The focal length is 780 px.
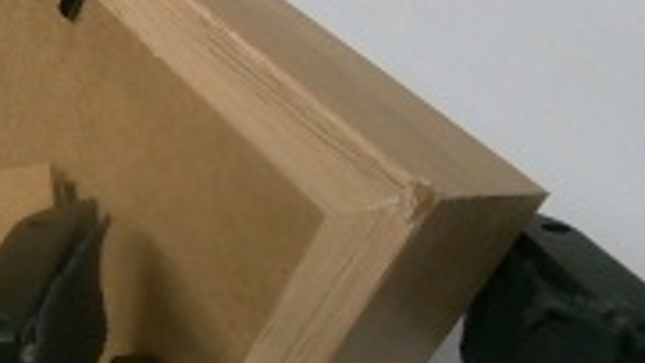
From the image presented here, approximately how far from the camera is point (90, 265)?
89 mm

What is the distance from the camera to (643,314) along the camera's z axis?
78mm

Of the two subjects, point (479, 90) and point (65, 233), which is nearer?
point (65, 233)

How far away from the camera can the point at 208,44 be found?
8.4 centimetres

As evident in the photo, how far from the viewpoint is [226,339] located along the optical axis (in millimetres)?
90

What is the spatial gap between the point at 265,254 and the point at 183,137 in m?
0.02

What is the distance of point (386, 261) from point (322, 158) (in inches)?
0.47

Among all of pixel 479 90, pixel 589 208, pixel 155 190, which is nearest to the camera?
pixel 155 190

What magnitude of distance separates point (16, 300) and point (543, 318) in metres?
0.06

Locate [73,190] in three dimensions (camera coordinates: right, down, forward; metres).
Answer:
(-0.038, 0.001, 0.113)

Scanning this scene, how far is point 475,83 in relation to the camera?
218mm

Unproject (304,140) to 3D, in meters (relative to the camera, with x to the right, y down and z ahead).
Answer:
(-0.002, -0.004, 0.077)

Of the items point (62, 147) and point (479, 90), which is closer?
point (62, 147)

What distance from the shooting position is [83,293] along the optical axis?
3.36 inches

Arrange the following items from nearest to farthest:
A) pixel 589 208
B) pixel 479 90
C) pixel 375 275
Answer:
pixel 375 275 < pixel 589 208 < pixel 479 90

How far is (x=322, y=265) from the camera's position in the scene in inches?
2.94

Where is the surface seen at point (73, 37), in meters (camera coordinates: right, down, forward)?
(-0.037, -0.021, 0.111)

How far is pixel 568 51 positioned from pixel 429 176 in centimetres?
16.1

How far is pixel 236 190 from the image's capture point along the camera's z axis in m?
0.09

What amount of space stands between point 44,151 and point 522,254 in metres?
0.07

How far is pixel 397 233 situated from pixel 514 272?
0.03m

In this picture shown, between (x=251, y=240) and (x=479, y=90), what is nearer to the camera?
(x=251, y=240)

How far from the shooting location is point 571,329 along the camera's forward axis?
8.1 centimetres
